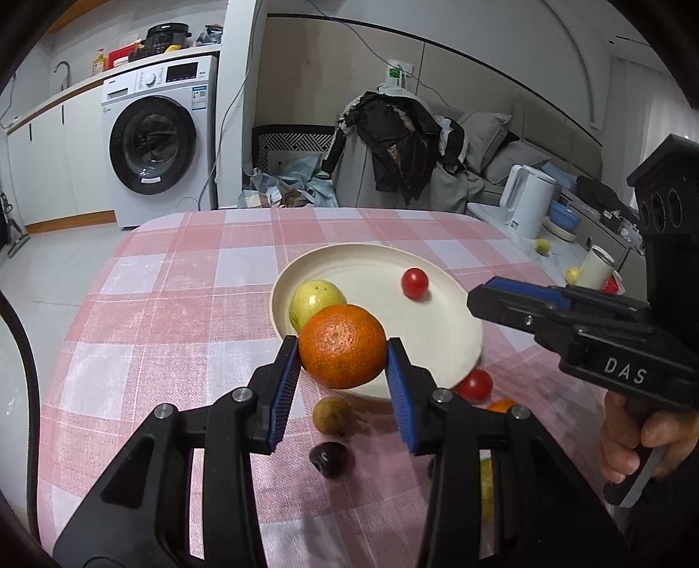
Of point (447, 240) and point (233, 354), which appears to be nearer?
point (233, 354)

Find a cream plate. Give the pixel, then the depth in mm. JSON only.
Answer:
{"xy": [437, 319], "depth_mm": 312}

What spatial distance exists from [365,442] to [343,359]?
0.131 meters

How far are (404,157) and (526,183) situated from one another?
61.1 cm

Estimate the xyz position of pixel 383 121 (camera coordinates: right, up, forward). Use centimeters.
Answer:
(21.0, 78.0, 120.5)

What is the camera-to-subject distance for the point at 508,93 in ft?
5.941

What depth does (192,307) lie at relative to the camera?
0.911 ft

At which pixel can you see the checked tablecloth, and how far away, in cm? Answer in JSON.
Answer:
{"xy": [175, 314], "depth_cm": 26.4}

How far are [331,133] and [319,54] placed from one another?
28.64 inches

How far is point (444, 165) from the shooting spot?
137.3cm

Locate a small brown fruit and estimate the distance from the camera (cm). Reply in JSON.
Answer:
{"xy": [332, 415], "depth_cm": 18.3}

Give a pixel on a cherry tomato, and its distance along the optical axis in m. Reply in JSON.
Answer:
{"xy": [414, 282], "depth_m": 0.321}

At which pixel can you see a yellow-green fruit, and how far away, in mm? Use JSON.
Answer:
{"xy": [315, 300], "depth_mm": 240}

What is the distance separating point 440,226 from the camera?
21.70 inches

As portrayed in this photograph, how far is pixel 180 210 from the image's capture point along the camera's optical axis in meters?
1.358

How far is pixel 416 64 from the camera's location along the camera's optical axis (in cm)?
168.0

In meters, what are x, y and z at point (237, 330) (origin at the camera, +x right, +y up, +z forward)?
(-0.112, -0.061, 0.265)

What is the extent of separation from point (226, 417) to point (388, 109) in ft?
4.858

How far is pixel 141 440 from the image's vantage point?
0.048 metres

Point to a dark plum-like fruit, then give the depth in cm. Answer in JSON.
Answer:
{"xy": [329, 457], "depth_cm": 15.6}

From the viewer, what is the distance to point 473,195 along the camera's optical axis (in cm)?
142.6

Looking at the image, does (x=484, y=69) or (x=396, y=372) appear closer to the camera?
(x=396, y=372)

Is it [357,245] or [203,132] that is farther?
[203,132]
